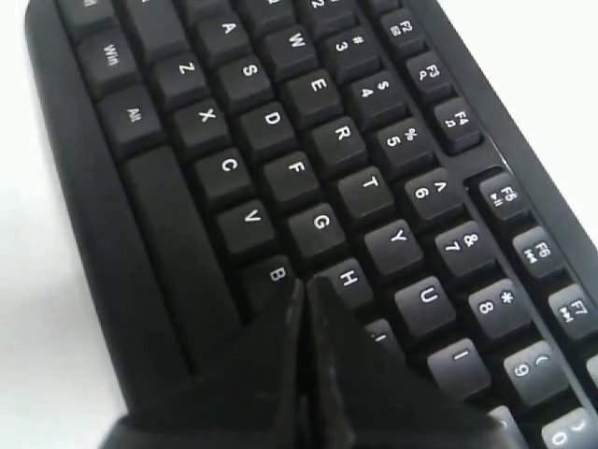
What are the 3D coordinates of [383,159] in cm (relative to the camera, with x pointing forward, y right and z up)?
(14.7, 2.7, 1.5)

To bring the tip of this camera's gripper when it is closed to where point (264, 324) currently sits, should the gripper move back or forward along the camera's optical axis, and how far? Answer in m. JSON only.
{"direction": "back", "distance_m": 0.031}

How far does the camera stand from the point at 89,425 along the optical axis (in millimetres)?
138

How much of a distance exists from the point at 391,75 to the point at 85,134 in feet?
0.338

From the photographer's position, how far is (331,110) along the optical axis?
15.2cm

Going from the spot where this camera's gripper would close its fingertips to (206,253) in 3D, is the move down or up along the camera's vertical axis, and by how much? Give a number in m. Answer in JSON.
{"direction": "up", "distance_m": 0.020}

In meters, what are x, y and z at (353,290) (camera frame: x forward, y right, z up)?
(0.134, 0.016, -0.024)

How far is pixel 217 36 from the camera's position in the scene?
15.8 centimetres

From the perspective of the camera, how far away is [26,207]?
6.23 inches

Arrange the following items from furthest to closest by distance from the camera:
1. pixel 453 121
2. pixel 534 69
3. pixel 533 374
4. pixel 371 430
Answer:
pixel 534 69, pixel 453 121, pixel 533 374, pixel 371 430

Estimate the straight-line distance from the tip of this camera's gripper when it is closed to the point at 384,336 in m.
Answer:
0.025

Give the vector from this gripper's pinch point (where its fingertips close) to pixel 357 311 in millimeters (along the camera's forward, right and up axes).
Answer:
(13, 15, 4)

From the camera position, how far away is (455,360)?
12.8cm

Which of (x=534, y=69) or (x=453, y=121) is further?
(x=534, y=69)

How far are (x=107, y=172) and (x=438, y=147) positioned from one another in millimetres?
106

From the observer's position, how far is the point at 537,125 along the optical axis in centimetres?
17.0

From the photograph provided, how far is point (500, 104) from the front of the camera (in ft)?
0.505

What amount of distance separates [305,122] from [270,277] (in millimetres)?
52

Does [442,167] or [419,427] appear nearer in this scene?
[419,427]

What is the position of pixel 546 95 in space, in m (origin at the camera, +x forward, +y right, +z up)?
(0.173, 0.092, 0.041)

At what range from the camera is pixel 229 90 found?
5.99 inches

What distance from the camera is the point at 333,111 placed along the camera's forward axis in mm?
152

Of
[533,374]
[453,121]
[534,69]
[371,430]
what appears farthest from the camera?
[534,69]

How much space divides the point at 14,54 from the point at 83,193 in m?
0.072

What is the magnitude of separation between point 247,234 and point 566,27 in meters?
0.150

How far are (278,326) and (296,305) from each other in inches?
0.40

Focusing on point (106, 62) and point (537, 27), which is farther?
point (537, 27)
